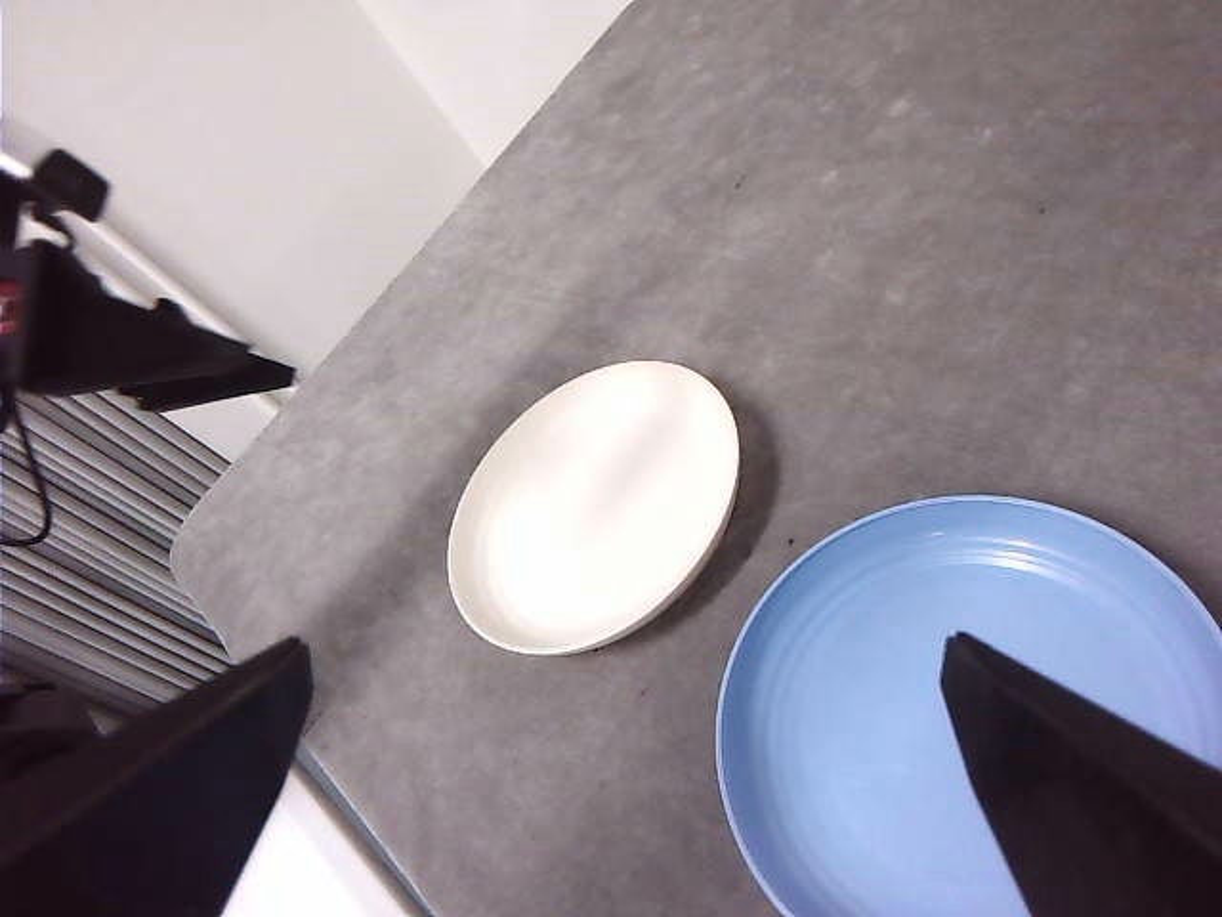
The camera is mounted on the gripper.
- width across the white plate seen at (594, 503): 20 cm
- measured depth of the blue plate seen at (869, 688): 37 cm
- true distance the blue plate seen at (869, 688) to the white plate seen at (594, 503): 21 cm
